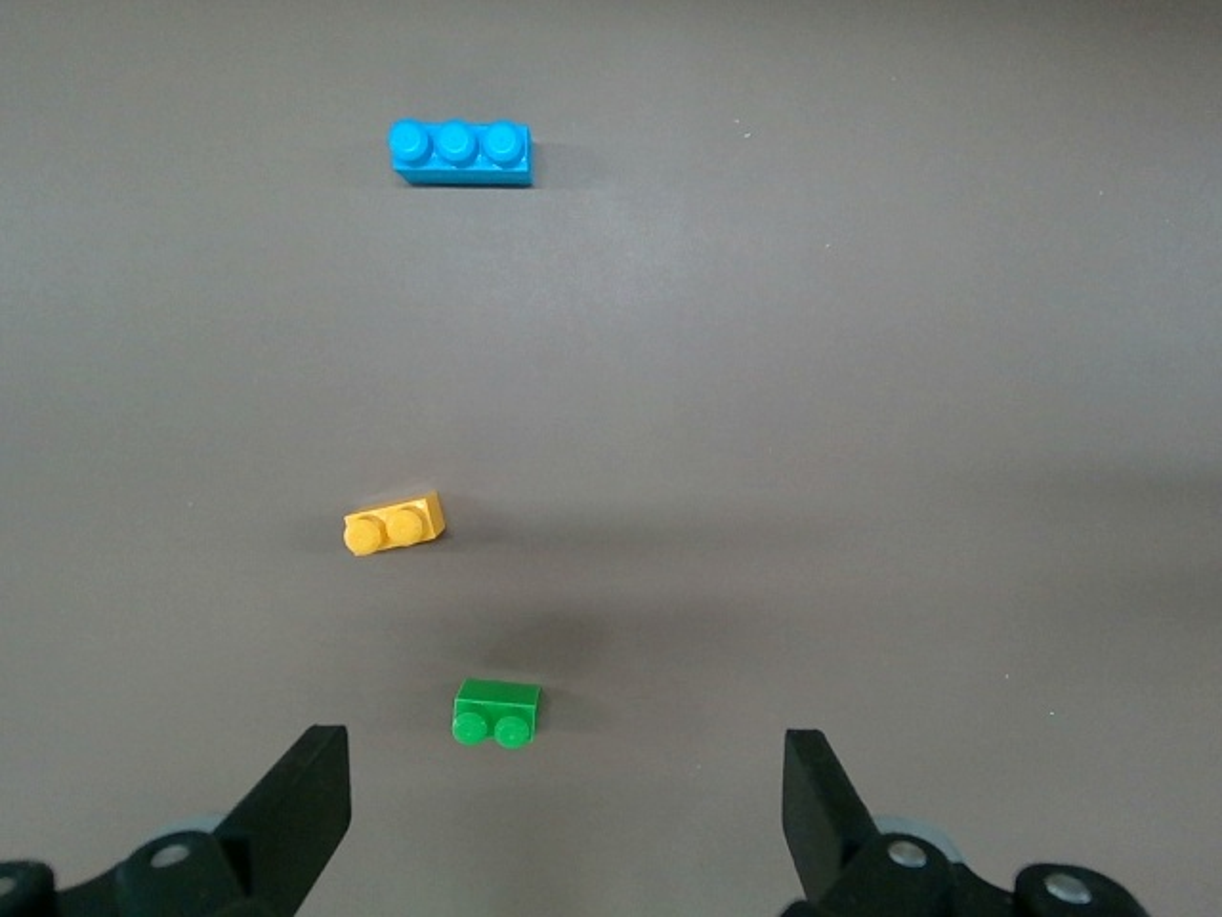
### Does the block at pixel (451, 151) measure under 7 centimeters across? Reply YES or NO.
YES.

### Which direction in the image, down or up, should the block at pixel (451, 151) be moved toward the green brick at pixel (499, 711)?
down

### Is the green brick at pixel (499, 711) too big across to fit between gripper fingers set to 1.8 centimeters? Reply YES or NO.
YES.

